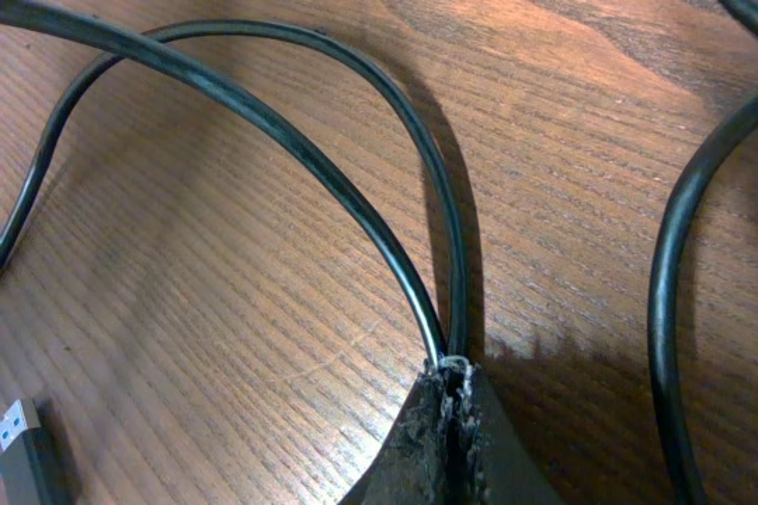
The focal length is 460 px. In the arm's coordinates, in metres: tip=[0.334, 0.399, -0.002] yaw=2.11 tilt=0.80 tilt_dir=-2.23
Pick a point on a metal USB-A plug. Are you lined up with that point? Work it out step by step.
Metal USB-A plug: pixel (30, 465)
Going straight down, the gripper lands at: (450, 416)
Offset right in the picture ≈ -0.128 m
Offset up in the picture ≈ -0.015 m
Picture right, in the arm's axes = (cos(yaw), sin(yaw)) = (cos(2.11), sin(2.11)) = (-0.513, 0.858)
Picture up, in the arm's axes = (-sin(yaw), cos(yaw)) = (-0.858, -0.513)
Move = offset right * picture right + offset up * picture up = -0.128 * (-0.513, 0.858) + (-0.015) * (-0.858, -0.513) = (0.079, -0.102) m
Goal = tip + move = (0.334, 0.399) + (0.079, -0.102) = (0.413, 0.297) m
Distance to move = sqrt(0.079^2 + (-0.102)^2) = 0.129 m
Lined up (within 0.02 m)? 0.129 >= 0.02, so no
